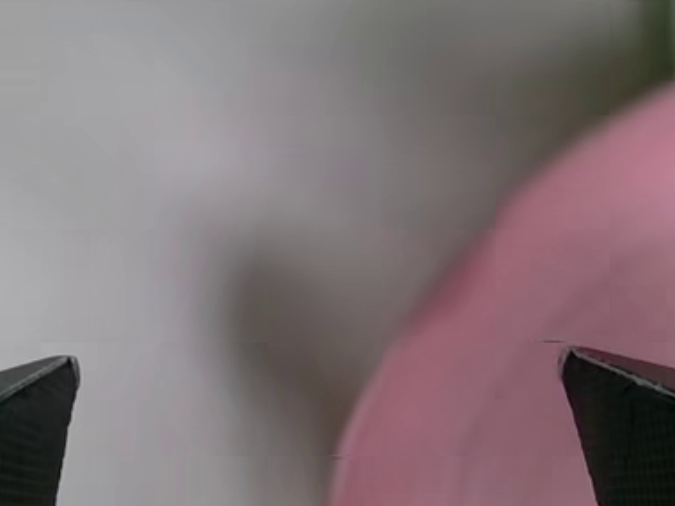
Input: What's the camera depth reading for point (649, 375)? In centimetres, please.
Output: 8.8 centimeters
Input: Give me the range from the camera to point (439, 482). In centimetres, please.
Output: 14.6 centimeters
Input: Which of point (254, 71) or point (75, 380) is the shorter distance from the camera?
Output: point (75, 380)
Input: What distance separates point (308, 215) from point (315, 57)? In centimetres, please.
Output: 3.8 centimeters
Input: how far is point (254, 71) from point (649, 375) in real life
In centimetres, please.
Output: 11.3 centimeters
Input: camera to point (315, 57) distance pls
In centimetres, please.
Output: 16.9 centimeters
